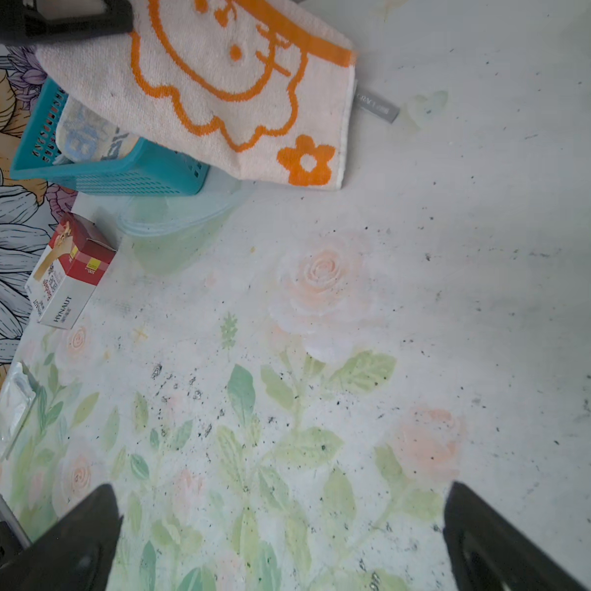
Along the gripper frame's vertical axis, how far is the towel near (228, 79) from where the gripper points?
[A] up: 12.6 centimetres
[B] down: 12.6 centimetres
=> A
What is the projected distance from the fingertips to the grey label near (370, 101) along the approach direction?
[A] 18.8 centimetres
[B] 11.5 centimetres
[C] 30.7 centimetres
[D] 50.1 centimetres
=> C
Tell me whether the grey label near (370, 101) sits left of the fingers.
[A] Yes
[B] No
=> B
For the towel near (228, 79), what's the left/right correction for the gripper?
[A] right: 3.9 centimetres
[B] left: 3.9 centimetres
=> B
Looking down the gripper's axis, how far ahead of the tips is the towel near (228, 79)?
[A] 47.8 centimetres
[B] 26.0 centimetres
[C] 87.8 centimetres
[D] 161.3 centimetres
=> B
